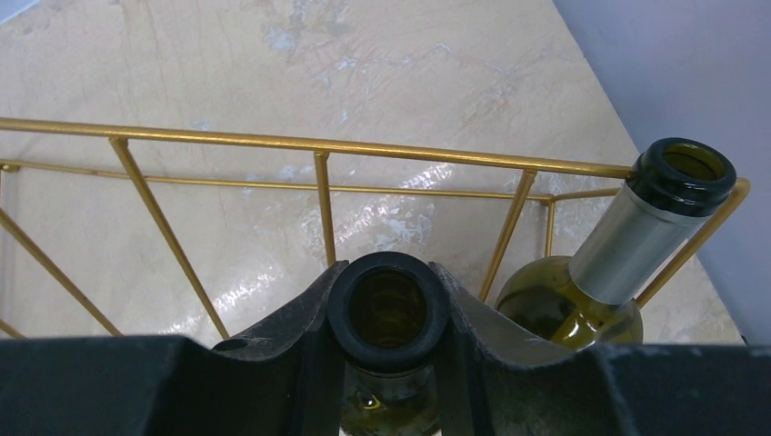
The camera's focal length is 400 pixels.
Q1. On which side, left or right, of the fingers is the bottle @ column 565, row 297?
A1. right

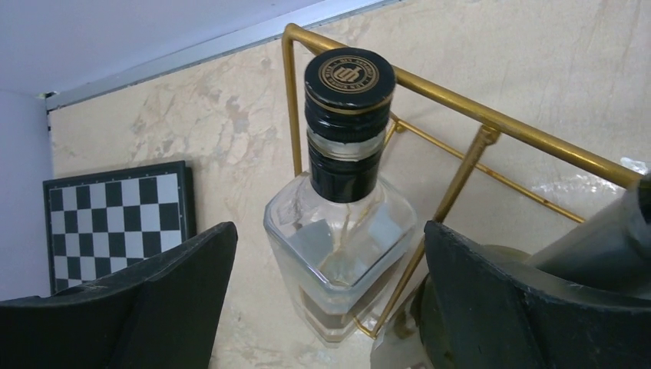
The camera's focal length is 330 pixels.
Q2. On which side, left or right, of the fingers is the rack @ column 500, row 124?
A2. right

